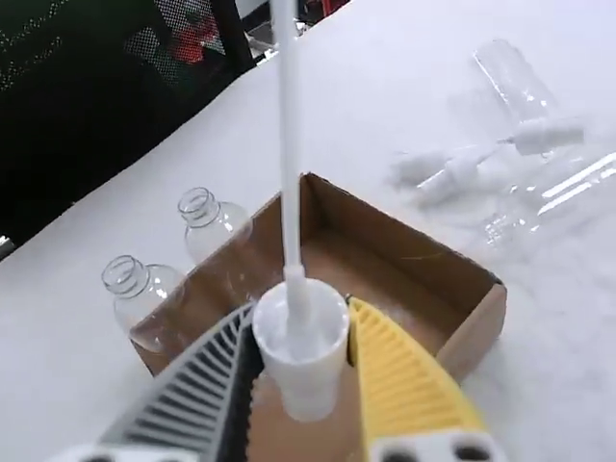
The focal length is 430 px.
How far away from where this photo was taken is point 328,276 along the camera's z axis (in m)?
0.294

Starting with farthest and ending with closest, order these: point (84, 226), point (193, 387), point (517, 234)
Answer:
point (84, 226) > point (517, 234) > point (193, 387)

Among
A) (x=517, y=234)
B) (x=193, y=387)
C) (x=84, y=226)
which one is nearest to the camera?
(x=193, y=387)

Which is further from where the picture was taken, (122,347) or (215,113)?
(215,113)

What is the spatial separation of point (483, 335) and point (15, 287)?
38.5 cm

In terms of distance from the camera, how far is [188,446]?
77 mm

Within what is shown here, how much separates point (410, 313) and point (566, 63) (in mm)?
266

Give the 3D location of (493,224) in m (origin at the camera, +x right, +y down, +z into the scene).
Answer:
(0.123, -0.005, 0.289)

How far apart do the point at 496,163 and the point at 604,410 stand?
17.6cm

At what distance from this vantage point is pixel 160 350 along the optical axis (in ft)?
0.818

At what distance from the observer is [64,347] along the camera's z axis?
1.055 feet

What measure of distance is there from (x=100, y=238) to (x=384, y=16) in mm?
386

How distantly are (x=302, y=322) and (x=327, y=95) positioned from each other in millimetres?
363

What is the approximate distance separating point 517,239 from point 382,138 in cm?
14.3

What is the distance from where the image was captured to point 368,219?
26.8cm

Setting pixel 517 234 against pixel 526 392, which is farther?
pixel 517 234

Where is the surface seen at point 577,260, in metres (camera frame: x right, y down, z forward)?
(0.159, 0.016, 0.257)

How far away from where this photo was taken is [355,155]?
0.365 m

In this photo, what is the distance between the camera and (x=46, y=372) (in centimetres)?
31.2

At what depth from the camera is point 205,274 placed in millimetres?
249

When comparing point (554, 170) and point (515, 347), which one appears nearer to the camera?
point (515, 347)

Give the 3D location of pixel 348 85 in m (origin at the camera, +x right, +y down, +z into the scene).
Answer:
(0.041, -0.147, 0.433)

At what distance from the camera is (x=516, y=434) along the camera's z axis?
8.30 inches
